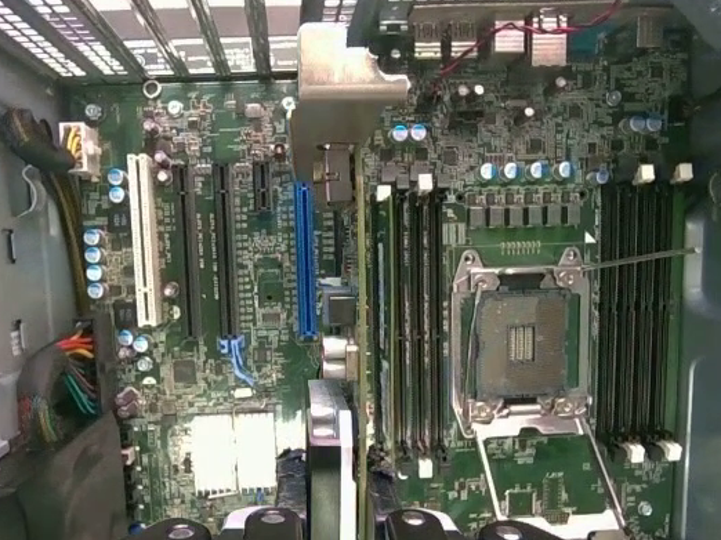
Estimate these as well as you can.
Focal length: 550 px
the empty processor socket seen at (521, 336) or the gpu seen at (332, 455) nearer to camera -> The gpu
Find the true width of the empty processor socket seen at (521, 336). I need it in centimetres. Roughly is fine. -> 5 cm
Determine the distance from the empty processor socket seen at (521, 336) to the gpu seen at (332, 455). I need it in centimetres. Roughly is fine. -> 20 cm
